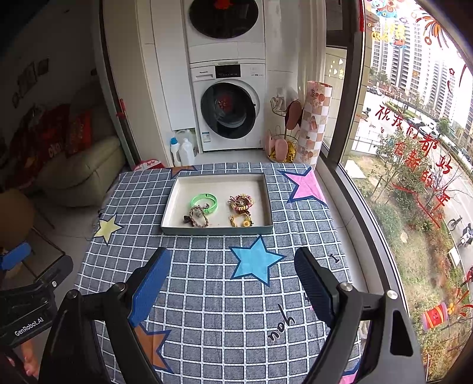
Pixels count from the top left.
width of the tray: 305 mm
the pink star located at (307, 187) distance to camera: 569 mm
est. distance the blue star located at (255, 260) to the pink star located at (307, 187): 314 mm
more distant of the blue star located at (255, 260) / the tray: The tray
